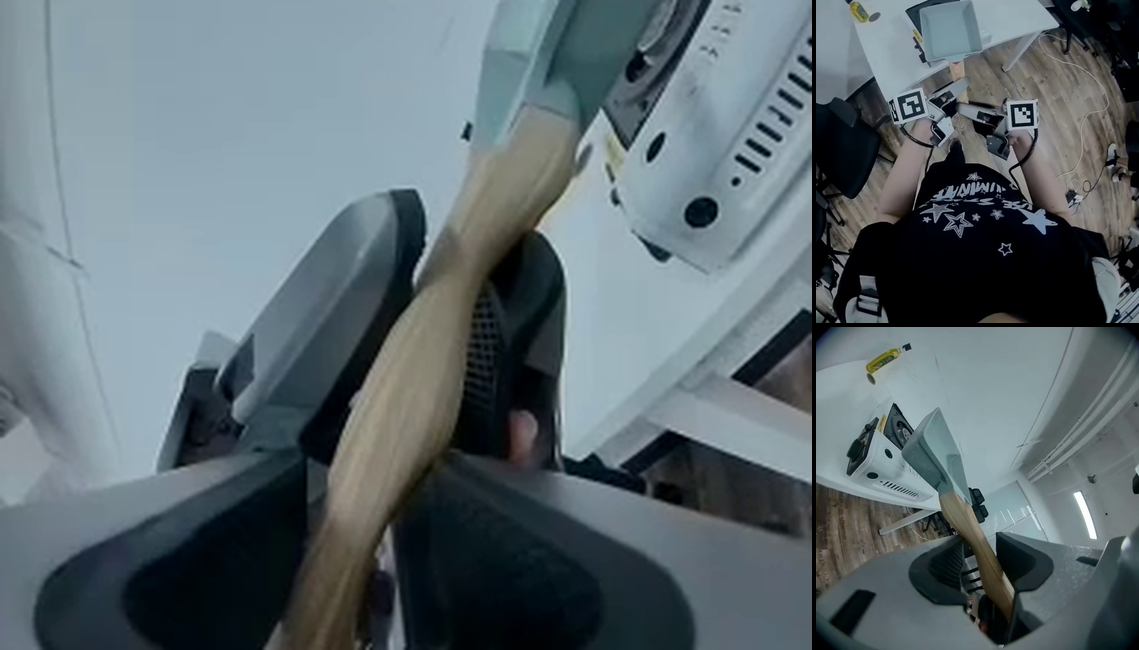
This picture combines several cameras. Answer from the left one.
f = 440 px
Judging by eye, pixel (647, 382) is 13.5 in from the camera.
The distance from pixel (134, 429) to pixel (471, 48) is 93.1 in.
From where the picture was taken, pixel (134, 429) is about 83.9 in away.
The distance from the camera to pixel (226, 37) is 31.0 in.
Between pixel (471, 48) and pixel (364, 184), the lens is nearest to pixel (471, 48).
The distance between the lens and pixel (267, 64) is 31.9 in.
Measured from the camera, pixel (334, 66) is 31.1 in away.
